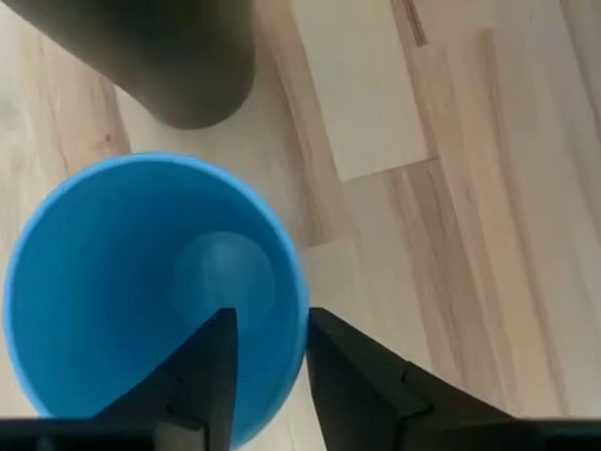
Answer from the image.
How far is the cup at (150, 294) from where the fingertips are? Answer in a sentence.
The distance separating the cup at (150, 294) from the fingertips is 0.089 m.

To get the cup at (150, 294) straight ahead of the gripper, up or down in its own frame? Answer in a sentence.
For pointing at the cup at (150, 294), the required vertical shift in the gripper's frame is down.

